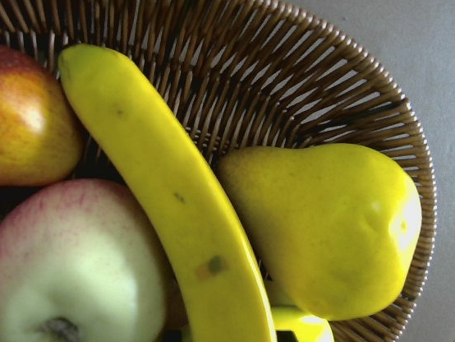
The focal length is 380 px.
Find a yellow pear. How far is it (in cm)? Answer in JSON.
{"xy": [329, 212], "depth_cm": 14.5}
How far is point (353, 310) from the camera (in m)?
0.152
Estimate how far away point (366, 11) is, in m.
0.205
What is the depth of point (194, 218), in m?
0.125
